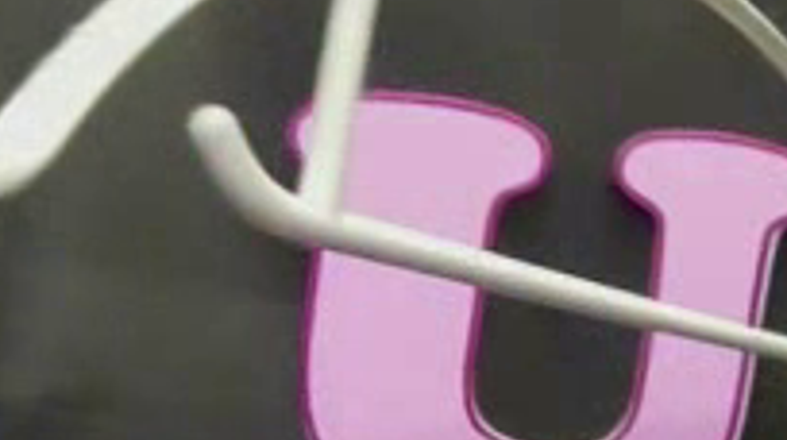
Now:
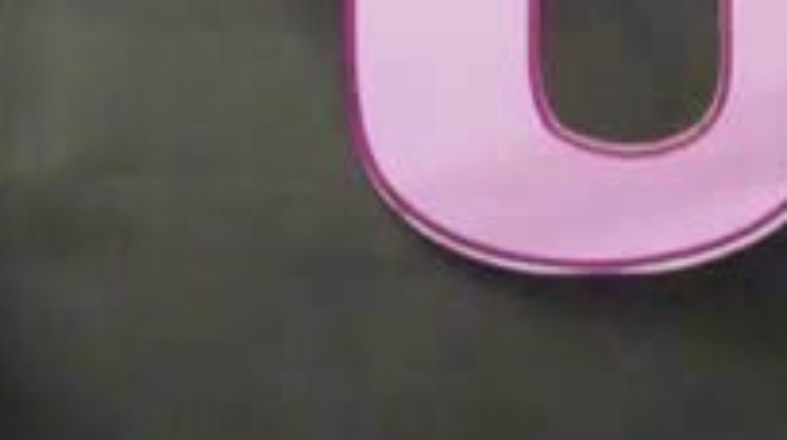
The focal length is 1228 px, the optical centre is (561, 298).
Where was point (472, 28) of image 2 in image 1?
[419, 329]
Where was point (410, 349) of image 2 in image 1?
out of view
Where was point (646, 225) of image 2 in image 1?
out of view
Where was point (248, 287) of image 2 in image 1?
out of view
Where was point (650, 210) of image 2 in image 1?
out of view
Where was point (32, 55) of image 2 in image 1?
[24, 288]
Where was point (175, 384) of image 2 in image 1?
out of view
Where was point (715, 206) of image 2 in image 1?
out of view
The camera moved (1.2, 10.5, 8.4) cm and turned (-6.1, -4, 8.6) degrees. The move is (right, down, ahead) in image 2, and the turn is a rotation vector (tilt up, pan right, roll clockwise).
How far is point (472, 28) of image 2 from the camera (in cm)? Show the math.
Match in image 1: (419, 329)
Lens distortion: too large to triangulate
Estimated depth ≈ 59.7 cm
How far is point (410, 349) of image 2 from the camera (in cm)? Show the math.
Match in image 1: out of view, so can't triangulate
Estimated depth ≈ 60.6 cm
